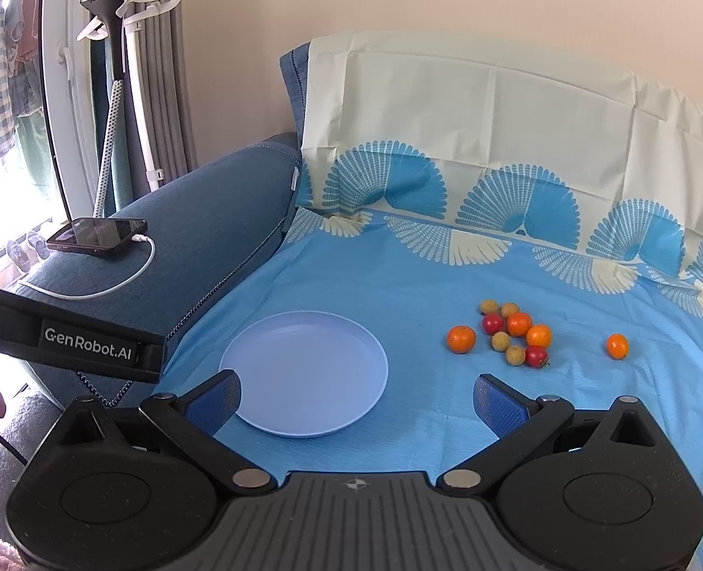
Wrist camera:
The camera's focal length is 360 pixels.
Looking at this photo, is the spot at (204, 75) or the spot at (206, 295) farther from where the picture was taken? spot at (204, 75)
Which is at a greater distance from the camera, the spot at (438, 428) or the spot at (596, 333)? spot at (596, 333)
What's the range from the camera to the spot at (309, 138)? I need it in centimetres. 70.2
